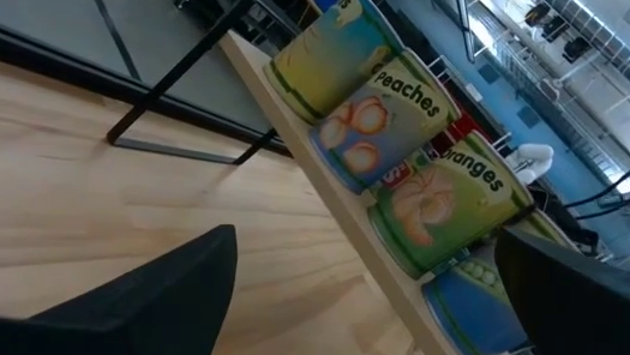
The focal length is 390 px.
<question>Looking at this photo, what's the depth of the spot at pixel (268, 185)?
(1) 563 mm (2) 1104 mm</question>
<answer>(1) 563 mm</answer>
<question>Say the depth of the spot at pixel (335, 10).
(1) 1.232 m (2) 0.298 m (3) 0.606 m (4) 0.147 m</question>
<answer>(2) 0.298 m</answer>
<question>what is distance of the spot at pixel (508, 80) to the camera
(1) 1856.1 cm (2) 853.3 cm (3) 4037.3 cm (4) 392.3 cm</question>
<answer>(4) 392.3 cm</answer>
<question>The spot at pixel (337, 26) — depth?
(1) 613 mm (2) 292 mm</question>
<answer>(2) 292 mm</answer>
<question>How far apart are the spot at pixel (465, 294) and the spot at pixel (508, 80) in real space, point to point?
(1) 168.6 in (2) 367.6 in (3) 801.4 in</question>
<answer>(1) 168.6 in</answer>
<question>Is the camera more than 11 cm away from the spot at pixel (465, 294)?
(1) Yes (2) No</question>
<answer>(1) Yes</answer>
